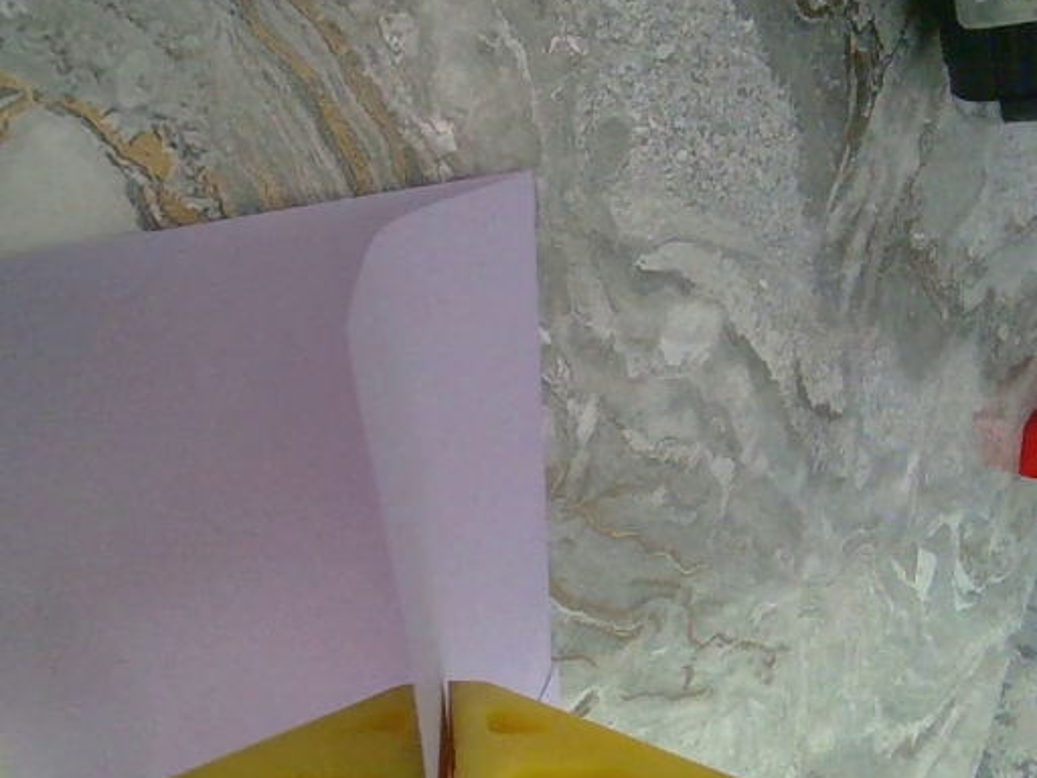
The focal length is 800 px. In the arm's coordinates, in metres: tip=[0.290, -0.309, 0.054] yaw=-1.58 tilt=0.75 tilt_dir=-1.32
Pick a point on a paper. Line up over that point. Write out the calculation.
Paper: at (221, 464)
Going straight down, the gripper lands at: (284, 615)
Gap right in the picture ≈ -0.008 m
Gap up in the picture ≈ 0.026 m
Picture right, in the arm's axes = (cos(yaw), sin(yaw)) = (cos(-1.58), sin(-1.58)) = (-0.009, -1.000)
Picture up, in the arm's axes = (-sin(yaw), cos(yaw)) = (1.000, -0.009)
Move = gap right × picture right + gap up × picture up = -0.008 × (-0.009, -1.000) + 0.026 × (1.000, -0.009) = (0.026, 0.008) m
New position = tip + move = (0.290, -0.309) + (0.026, 0.008) = (0.316, -0.301) m
Length of the move = √(0.026² + 0.008²) = 0.027 m
Lined up before the move (within 0.02 m)? 0.027 ≥ 0.02, so no
